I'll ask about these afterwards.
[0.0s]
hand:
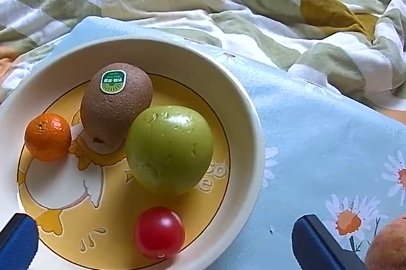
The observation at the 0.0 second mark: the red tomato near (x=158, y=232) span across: 3 centimetres
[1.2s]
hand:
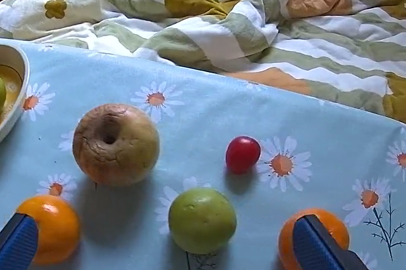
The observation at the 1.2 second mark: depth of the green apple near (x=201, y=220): 21 centimetres
